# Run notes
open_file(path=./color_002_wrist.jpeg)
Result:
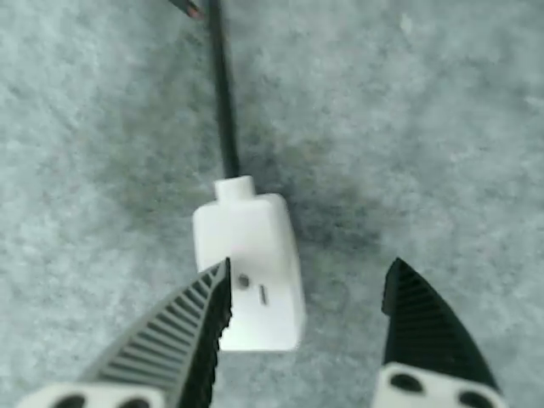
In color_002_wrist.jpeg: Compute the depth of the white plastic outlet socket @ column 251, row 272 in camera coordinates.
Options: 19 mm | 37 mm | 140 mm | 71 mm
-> 140 mm
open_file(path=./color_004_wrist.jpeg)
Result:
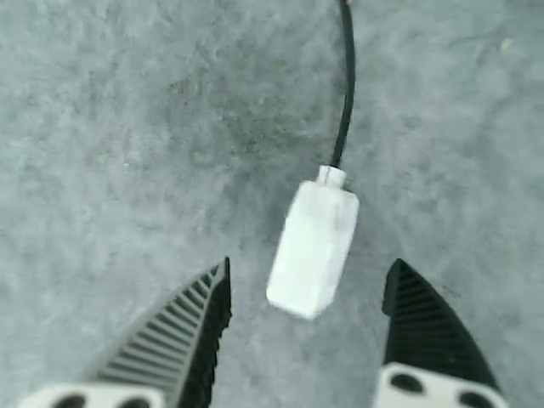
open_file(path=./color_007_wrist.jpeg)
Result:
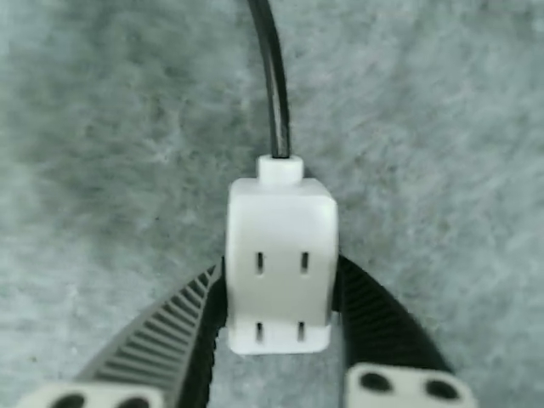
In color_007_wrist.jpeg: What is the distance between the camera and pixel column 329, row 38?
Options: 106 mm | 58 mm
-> 106 mm
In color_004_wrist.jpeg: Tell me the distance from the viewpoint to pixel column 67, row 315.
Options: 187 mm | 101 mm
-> 187 mm
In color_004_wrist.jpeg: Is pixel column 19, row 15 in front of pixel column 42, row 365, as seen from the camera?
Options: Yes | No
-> Yes
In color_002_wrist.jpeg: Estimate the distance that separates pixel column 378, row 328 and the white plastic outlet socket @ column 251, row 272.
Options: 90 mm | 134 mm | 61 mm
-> 61 mm
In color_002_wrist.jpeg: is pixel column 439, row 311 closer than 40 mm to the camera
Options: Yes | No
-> No
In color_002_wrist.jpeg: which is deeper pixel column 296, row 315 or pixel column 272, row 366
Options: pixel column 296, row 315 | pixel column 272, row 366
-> pixel column 272, row 366
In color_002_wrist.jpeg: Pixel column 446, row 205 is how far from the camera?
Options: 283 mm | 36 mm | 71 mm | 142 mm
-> 142 mm
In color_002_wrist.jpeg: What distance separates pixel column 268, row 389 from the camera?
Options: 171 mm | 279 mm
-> 171 mm
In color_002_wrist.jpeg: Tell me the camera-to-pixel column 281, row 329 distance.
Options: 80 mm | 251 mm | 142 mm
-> 142 mm
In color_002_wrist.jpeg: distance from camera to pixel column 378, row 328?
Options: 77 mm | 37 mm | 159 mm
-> 159 mm
